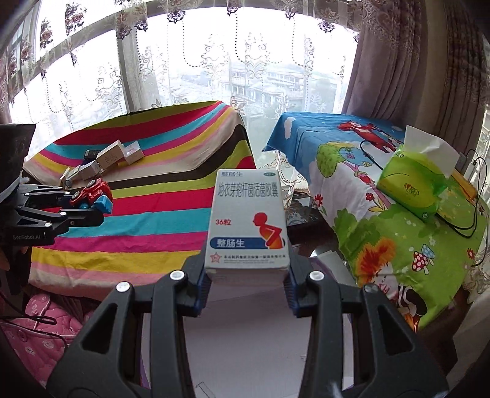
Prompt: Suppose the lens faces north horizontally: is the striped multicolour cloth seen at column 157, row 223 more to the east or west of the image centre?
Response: west

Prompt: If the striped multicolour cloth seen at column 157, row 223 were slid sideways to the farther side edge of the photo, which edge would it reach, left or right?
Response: right

